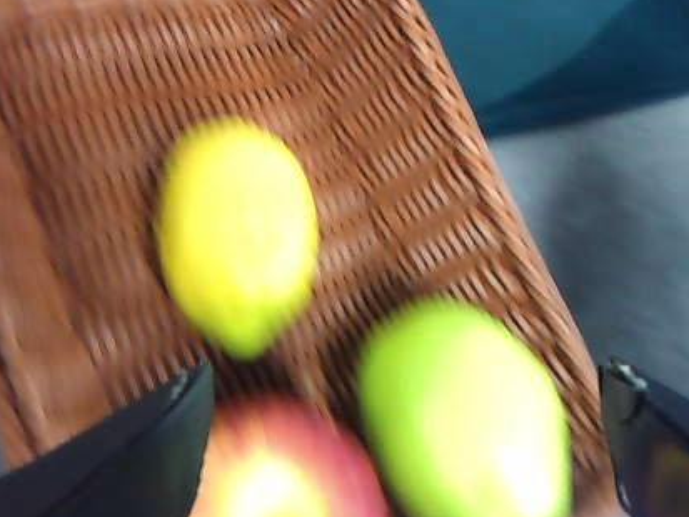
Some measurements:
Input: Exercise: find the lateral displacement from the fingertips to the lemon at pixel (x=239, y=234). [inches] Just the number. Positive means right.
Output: -2.3
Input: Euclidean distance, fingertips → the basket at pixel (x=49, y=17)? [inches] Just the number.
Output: 10.1
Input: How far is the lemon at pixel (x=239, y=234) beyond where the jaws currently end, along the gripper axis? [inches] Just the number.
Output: 5.2
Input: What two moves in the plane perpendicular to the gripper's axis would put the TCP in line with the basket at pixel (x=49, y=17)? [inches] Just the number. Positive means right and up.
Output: [-5.7, 1.8]
